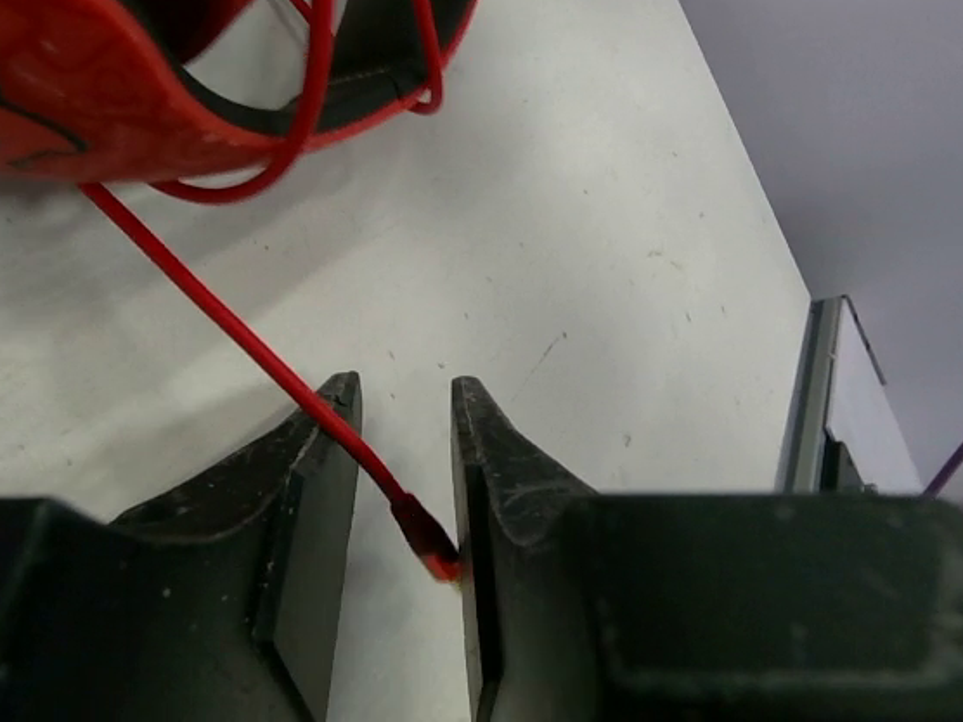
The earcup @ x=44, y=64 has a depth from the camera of 63mm.
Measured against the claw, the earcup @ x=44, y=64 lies left.
